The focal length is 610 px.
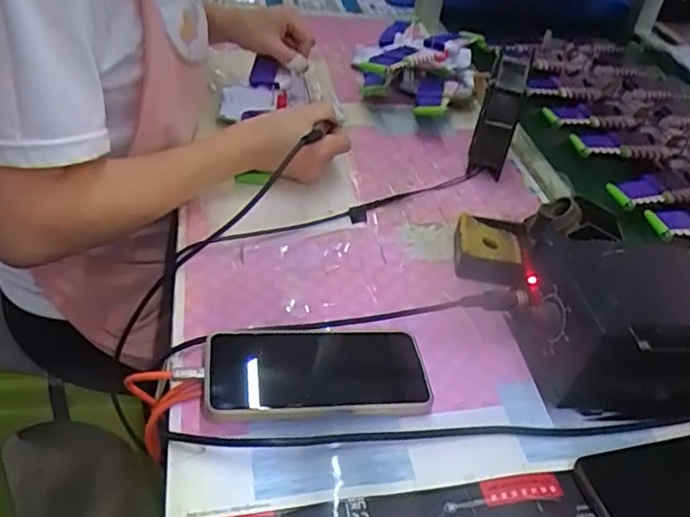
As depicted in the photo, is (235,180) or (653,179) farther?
(653,179)

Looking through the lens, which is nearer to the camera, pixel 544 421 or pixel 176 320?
pixel 544 421

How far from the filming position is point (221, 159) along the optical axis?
596 mm

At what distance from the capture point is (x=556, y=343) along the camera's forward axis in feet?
1.51

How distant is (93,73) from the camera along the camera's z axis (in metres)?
0.49

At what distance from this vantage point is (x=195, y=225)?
1.887 ft

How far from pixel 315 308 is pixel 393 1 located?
2.615 feet

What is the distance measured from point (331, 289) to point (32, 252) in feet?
0.81

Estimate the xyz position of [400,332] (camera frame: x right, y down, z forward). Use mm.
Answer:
(46, 60, 499)

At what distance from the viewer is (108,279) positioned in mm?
682

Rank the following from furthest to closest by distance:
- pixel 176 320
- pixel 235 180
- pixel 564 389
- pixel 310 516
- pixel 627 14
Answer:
pixel 627 14 > pixel 235 180 > pixel 176 320 > pixel 564 389 > pixel 310 516

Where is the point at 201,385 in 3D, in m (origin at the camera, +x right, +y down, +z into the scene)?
(-0.102, 0.091, 0.437)

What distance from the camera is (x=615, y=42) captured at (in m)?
1.07

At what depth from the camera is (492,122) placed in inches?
25.45

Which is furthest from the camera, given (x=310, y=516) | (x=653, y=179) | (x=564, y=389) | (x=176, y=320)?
(x=653, y=179)

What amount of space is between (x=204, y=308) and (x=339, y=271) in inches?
4.96

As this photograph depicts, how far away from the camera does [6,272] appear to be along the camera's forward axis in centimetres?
65.9

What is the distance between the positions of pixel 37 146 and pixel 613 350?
1.403 feet

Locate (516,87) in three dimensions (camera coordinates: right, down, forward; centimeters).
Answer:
(18.0, -18.0, 63.9)

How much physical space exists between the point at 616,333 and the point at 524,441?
10.3 cm

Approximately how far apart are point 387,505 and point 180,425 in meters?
0.16

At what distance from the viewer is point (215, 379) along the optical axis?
1.431ft

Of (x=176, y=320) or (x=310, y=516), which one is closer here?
(x=310, y=516)
